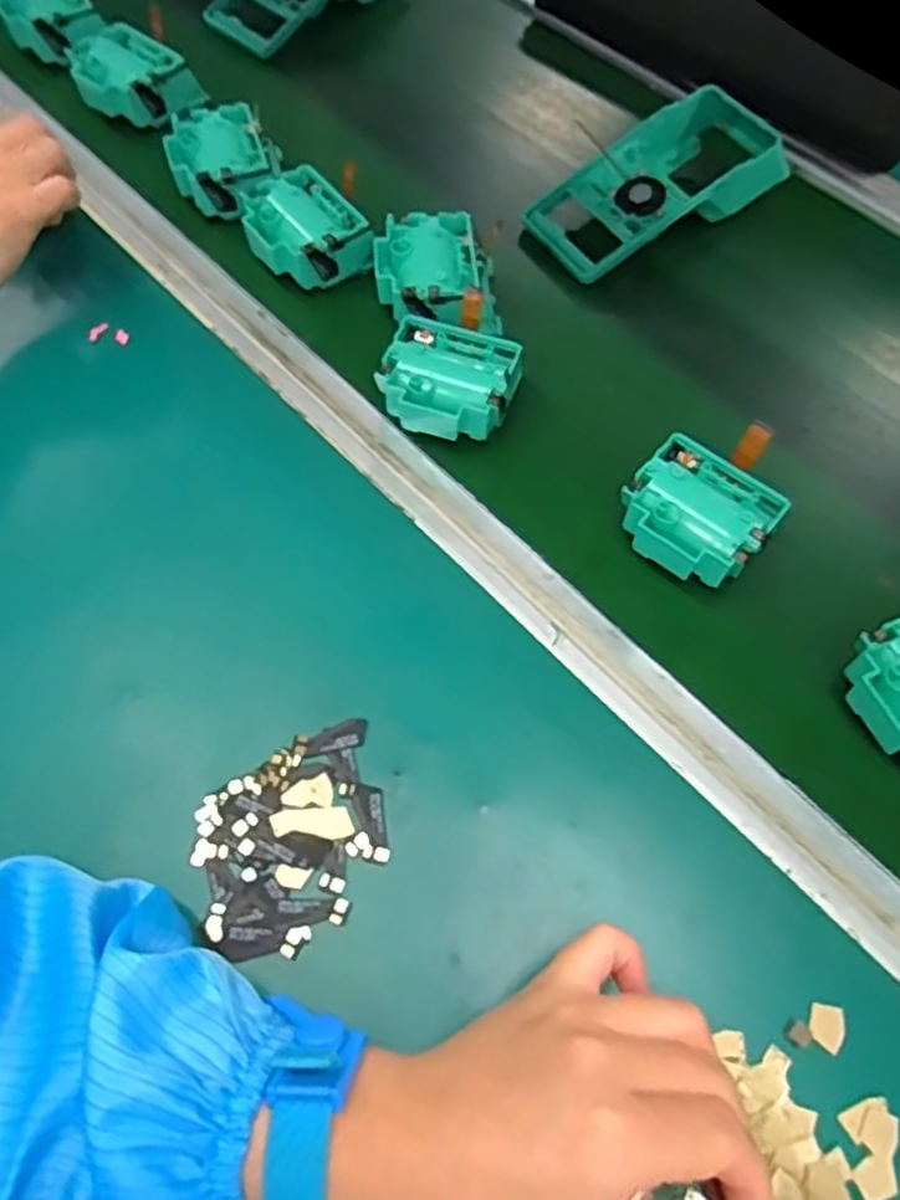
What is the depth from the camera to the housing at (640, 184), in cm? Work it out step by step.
Opposite edges: (556, 260), (764, 120)
Real size across the view ≈ 18.0 cm
Size in pixels = √((764 − 556)² + (260 − 120)²) = 251 px
Focal length ≈ 820 px
Distance = focal length × real size ÷ size in pixels = 820 × 18.0 ÷ 251 = 58.8 cm
